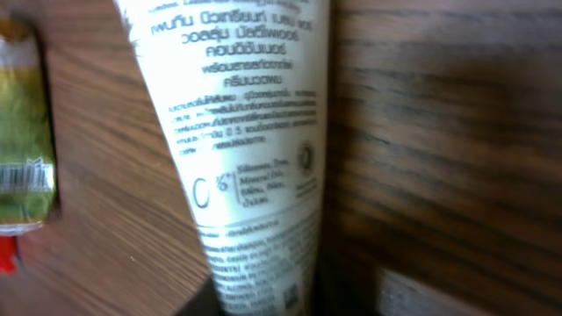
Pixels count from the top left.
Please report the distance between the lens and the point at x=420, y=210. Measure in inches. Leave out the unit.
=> 3.4
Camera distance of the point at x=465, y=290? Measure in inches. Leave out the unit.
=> 3.3
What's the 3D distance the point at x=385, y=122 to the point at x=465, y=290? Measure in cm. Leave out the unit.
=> 5.6
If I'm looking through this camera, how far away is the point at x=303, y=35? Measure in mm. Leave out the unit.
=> 76
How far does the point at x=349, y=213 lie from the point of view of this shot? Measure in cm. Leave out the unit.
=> 9.8
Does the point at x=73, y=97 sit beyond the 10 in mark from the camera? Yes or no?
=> No
